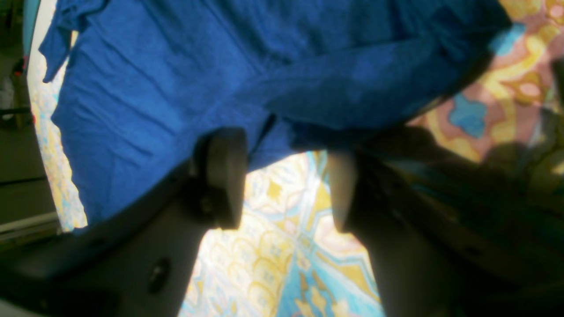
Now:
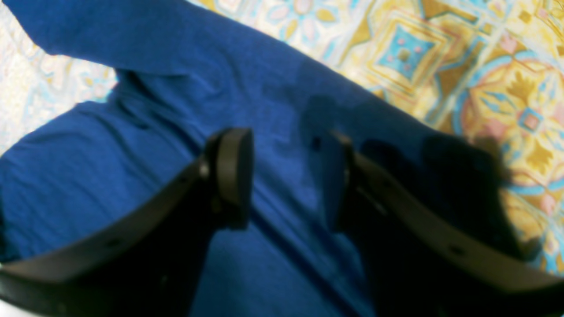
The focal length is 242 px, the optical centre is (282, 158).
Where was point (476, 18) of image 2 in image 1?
out of view
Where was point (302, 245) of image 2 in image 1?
hidden
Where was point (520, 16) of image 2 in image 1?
out of view
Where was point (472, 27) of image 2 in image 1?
out of view
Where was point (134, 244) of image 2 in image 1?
on the gripper
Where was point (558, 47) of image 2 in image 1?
out of view
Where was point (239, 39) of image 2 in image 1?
out of view
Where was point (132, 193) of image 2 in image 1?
hidden
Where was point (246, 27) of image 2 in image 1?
out of view
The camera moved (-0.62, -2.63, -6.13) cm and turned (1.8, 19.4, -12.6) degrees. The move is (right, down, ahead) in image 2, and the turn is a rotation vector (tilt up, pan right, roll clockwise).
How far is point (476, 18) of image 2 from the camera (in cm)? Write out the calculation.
In image 1: out of view, so can't triangulate
Estimated depth ≈ 15.8 cm
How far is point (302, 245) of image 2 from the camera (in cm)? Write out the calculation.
In image 1: hidden, so can't triangulate
Estimated depth ≈ 20.4 cm
